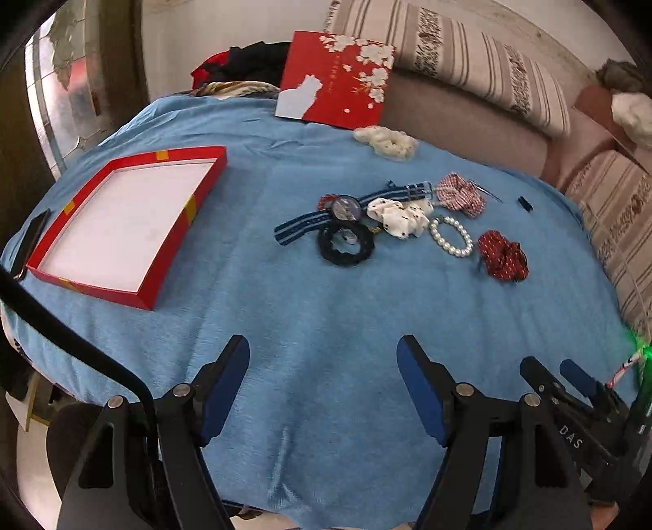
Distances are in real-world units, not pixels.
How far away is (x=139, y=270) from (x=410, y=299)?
0.279 meters

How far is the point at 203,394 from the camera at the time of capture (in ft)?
0.229

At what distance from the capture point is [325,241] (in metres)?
0.262

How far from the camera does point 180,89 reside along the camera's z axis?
78.4 centimetres

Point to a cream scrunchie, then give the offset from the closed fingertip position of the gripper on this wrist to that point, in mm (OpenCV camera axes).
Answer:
[385,141], offset (114, -278, 279)

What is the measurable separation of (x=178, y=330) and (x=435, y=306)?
0.243 meters

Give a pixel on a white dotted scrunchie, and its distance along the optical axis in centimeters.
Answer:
(401,216), 26.9 centimeters

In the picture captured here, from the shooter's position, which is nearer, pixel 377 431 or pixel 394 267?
pixel 377 431

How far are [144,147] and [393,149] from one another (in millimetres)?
519

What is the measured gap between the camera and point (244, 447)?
14.2cm

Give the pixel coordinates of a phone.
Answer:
(31,241)

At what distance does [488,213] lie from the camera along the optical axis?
0.358 metres

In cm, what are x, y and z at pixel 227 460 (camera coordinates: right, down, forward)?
(-7.0, 13.6, 13.3)

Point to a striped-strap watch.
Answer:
[345, 208]

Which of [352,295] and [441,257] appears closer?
[352,295]

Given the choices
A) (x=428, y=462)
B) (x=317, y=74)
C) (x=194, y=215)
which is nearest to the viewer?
(x=428, y=462)

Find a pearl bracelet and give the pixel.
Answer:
(451,237)

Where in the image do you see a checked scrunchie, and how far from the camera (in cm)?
[463, 195], 31.8 cm

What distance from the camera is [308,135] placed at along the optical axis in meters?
0.440

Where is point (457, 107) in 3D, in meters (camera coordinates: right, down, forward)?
(0.340, -0.422, 0.472)

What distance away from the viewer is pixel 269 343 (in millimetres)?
191

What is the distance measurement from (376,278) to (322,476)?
18.8cm

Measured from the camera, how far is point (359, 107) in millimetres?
456
